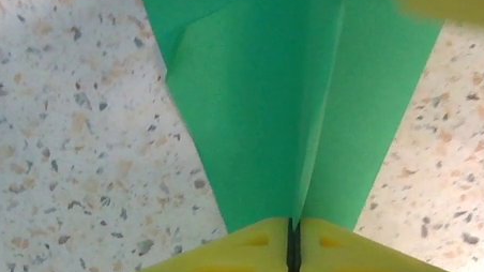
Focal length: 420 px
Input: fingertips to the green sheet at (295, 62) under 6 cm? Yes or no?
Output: Yes
